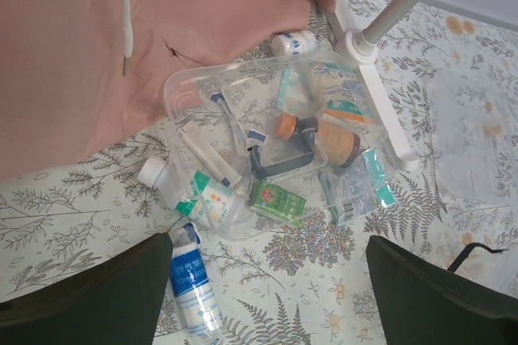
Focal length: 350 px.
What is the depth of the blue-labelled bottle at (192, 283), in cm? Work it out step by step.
Physical size ≈ 3.2 cm
Opposite edges: (173, 290), (208, 279)
Size in pixels = √((208 − 173)² + (290 − 279)²) = 37 px
Distance from the camera = focal length × physical size ÷ size in pixels = 350 × 3.2 ÷ 37 = 30.3 cm
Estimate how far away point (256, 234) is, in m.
0.383
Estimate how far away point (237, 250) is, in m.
0.370
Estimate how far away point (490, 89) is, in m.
0.624
